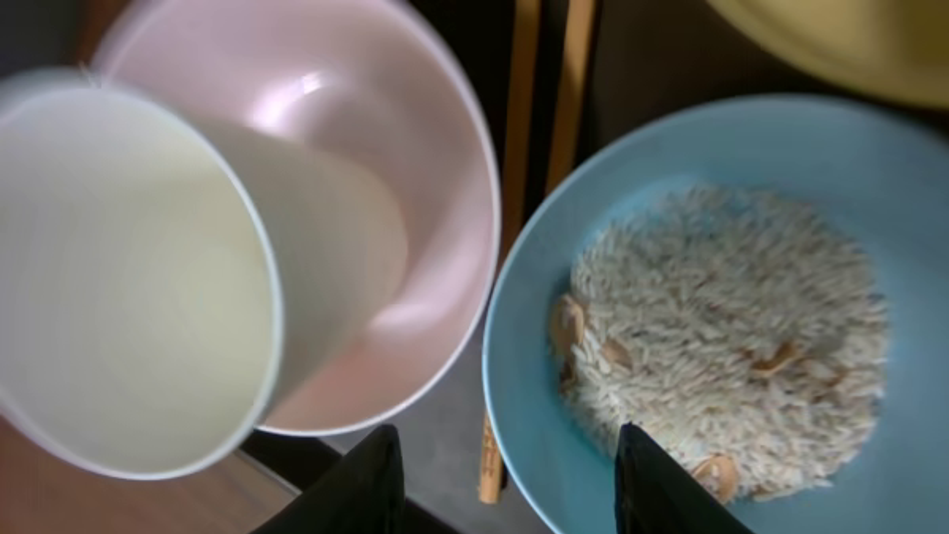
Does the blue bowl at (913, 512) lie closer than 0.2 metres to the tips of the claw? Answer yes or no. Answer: Yes
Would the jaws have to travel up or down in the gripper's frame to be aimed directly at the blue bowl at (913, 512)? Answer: down
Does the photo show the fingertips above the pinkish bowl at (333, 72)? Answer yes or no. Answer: No
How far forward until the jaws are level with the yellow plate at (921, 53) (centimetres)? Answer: 7.5
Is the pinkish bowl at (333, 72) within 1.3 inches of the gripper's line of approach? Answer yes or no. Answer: No
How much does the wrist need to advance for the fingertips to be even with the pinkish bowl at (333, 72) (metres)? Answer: 0.099
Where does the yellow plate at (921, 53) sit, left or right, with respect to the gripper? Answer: right
